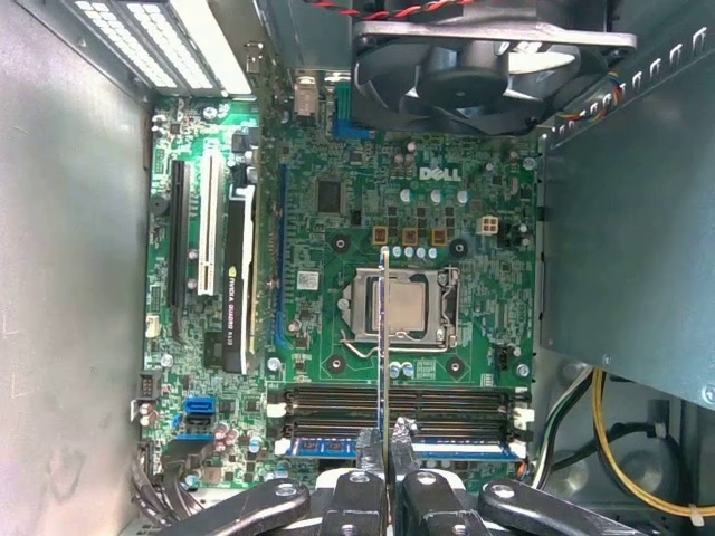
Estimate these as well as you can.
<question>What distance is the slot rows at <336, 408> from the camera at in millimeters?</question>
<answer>272 mm</answer>
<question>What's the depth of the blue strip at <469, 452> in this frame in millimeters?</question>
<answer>258 mm</answer>
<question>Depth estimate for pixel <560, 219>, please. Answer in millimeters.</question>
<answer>271 mm</answer>
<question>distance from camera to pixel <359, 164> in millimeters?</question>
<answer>280 mm</answer>
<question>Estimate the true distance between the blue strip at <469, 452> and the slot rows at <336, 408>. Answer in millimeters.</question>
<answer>83 mm</answer>
